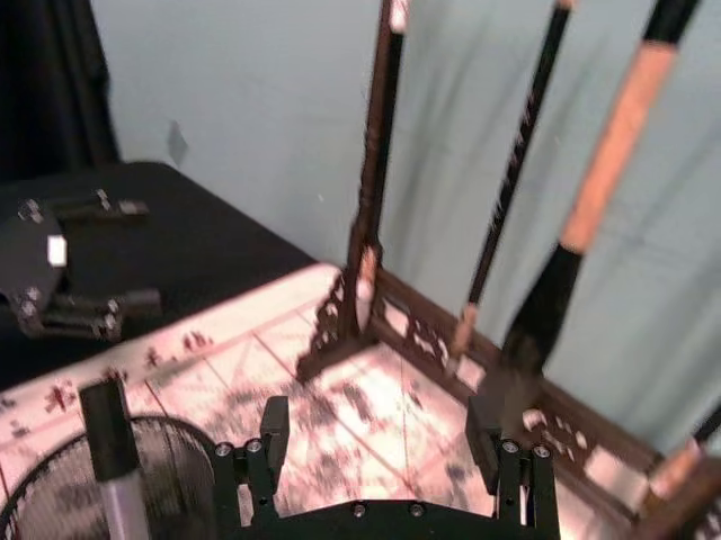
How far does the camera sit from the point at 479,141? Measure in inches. The z-distance from the camera to the point at 479,141 is 13.7 inches.
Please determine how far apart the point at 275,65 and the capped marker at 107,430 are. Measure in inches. The distance separating the point at 275,65 and the capped marker at 107,430 is roughly 16.0 inches.
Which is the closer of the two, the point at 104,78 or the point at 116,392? Of the point at 104,78 and the point at 116,392, the shallower in depth is the point at 116,392.
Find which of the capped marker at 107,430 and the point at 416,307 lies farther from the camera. From the camera's viewpoint, the farther of the capped marker at 107,430 and the point at 416,307 is the point at 416,307.
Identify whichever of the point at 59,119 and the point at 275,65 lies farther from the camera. Seen from the camera, of the point at 59,119 and the point at 275,65 the further one is the point at 59,119.
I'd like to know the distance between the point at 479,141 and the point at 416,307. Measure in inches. Between the point at 479,141 and the point at 416,307, the distance is 5.7 inches.
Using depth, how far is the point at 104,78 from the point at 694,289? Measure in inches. The actual distance between the point at 104,78 and the point at 694,289 is close to 35.3 inches.
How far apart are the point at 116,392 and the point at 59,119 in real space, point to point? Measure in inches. The straight-line distance between the point at 116,392 and the point at 59,119 is 29.1 inches.
